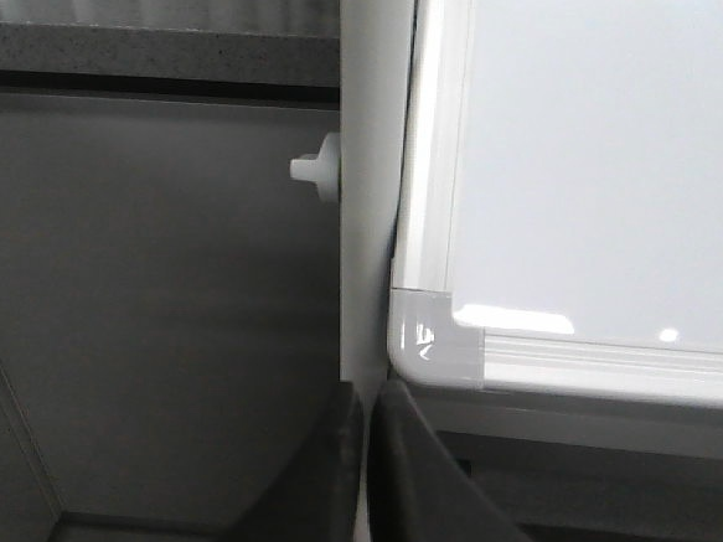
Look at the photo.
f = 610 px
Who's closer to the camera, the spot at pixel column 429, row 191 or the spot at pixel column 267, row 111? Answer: the spot at pixel column 429, row 191
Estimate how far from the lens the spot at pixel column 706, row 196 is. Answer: ~20.1 cm
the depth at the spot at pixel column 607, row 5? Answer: ~20.4 cm
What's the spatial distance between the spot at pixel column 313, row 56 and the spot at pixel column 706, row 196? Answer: ~36.2 cm
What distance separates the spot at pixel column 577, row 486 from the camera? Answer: ~29.8 cm
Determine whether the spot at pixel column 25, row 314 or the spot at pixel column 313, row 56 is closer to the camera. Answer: the spot at pixel column 313, row 56
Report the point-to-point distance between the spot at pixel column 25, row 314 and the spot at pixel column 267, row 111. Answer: ~40.5 cm
